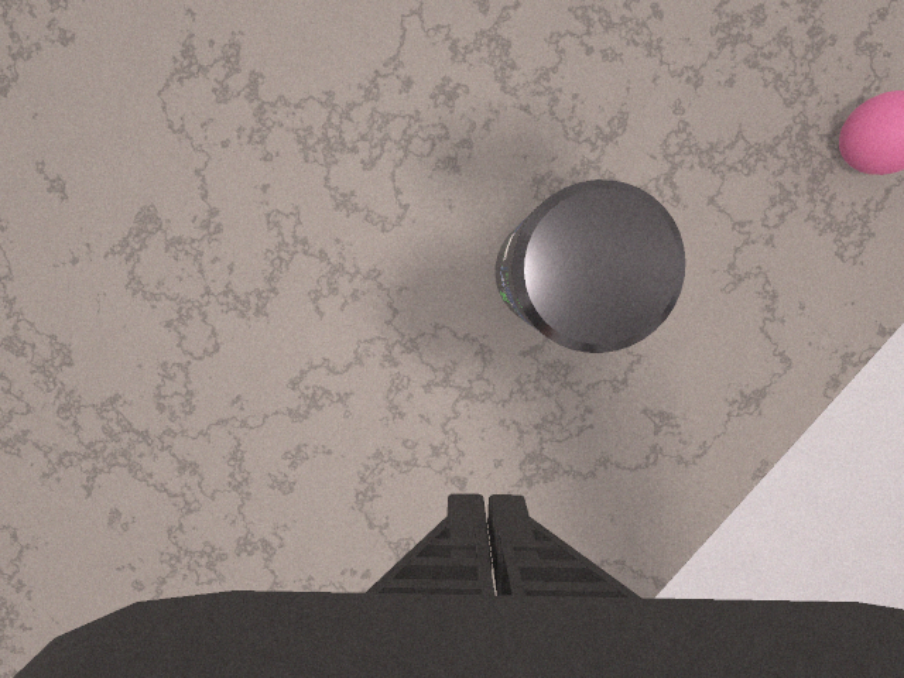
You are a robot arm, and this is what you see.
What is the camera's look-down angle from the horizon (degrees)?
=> 83
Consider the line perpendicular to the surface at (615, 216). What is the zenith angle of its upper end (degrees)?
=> 0
